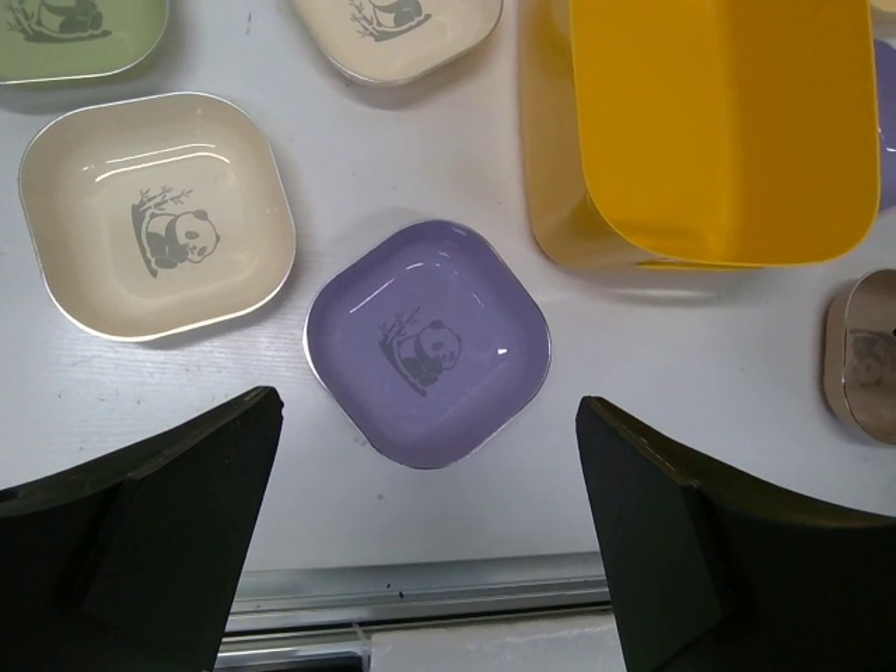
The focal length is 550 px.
- For the quickest grab of the cream plate near x=154, y=199, should the gripper parked at the right or left edge of the picture be used?
A) left
B) right
- A
- Ignoring the half of the frame that the cream plate near x=154, y=199 is in, which half remains to look at, left or right?
A) right
B) left
- A
- Which direction of camera yaw, left or right, would bring the orange-yellow plastic bin near x=702, y=133 closer to the middle of the image?
A) left
B) right
- B
